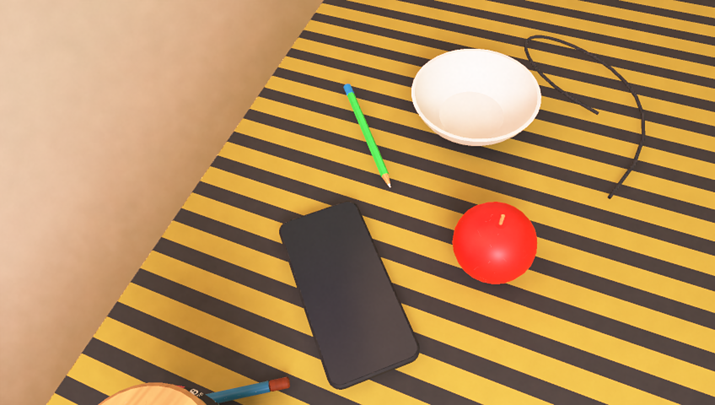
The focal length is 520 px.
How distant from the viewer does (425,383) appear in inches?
14.31

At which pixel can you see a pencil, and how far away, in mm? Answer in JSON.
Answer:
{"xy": [367, 134], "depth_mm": 478}

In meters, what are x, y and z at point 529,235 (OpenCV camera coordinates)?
(0.121, 0.023, 0.367)

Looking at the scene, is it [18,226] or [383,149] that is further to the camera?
[18,226]

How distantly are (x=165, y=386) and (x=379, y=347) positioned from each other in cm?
16.8

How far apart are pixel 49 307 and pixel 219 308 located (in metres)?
0.460

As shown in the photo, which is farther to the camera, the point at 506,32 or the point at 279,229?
the point at 506,32

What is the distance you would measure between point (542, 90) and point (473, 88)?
6.7 centimetres

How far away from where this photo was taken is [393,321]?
380mm

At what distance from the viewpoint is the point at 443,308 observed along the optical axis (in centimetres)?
39.2

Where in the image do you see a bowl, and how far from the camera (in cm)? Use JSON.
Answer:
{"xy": [475, 96], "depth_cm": 50.0}

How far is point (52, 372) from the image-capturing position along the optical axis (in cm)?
77.1

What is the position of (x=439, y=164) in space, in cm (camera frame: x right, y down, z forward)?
(7.3, -3.4, 46.4)

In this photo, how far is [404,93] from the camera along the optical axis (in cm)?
51.3

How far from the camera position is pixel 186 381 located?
0.374 meters

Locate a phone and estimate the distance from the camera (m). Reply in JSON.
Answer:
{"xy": [347, 295], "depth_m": 0.393}

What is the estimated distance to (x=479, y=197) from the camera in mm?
443

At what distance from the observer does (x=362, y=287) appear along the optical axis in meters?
0.396

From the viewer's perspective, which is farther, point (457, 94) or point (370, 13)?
point (370, 13)

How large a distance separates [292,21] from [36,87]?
640mm
